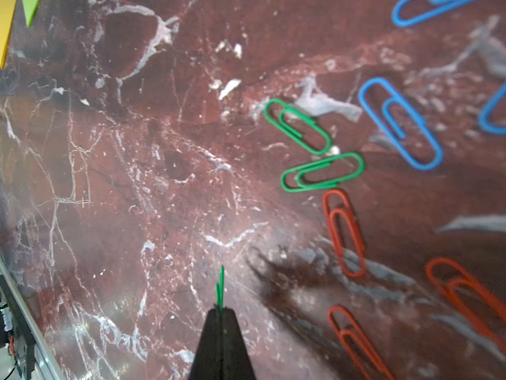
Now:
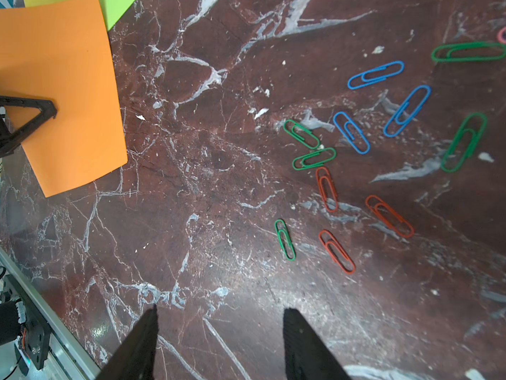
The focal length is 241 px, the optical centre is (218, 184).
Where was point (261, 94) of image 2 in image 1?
[229, 55]
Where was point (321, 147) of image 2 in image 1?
[335, 151]
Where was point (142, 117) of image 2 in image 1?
[86, 101]
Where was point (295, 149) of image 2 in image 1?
[286, 153]
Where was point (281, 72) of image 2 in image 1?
[261, 8]
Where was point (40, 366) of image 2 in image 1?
[28, 378]
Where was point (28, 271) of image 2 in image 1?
[13, 275]
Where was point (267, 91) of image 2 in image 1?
[237, 48]
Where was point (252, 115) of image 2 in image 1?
[216, 92]
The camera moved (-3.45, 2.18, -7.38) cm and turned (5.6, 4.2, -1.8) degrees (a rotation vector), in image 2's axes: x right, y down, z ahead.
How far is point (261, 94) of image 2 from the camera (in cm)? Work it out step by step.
In image 1: (229, 55)
Lens distortion: small, but non-square pixels can throw off triangulation
Depth ≈ 18.4 cm
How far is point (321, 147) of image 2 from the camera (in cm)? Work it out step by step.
In image 1: (335, 151)
Lens distortion: small
With the camera's turn undone = (335, 151) rotated by (-5.6, -4.2, 1.8) degrees = (314, 179)
Parallax in y = 179 - 147 = 32 px
Pixels from centre = 179 - 184 = -5 px
Depth = (focal length · move down - pixels from centre · move ahead) / parallax = (241 · 2.18 - (-5) · (-7.38)) / 32 = (525.38 - 36.9) / 32 = 488.48 / 32 = 15.3 cm
